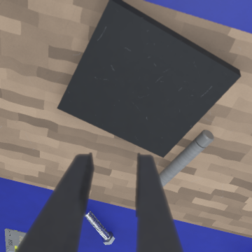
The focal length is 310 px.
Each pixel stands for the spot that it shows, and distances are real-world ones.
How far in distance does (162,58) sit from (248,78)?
2.26 inches

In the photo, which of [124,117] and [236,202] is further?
[236,202]

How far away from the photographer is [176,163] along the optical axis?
0.798 feet

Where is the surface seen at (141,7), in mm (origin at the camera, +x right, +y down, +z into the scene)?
(9, -67, 174)

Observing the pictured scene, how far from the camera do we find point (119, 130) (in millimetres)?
229

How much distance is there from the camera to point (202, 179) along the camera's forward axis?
0.265m

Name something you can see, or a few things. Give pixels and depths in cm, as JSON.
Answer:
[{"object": "bolt", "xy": [100, 228], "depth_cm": 32.6}, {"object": "tile", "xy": [144, 80], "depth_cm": 19.7}, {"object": "pen", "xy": [186, 156], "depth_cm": 23.5}]

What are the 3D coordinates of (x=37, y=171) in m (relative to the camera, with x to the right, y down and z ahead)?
(-0.081, 0.042, 0.289)

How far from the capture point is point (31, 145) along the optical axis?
0.265m

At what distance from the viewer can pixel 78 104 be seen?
21.8cm

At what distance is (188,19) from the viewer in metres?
0.175

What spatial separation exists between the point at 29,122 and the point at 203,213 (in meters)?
0.182

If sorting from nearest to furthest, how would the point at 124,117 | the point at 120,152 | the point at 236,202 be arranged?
the point at 124,117
the point at 120,152
the point at 236,202

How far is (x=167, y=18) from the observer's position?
0.578ft

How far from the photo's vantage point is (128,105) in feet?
0.697

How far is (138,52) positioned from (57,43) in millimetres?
53

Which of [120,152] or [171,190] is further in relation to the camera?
[171,190]

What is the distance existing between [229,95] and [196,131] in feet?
0.125
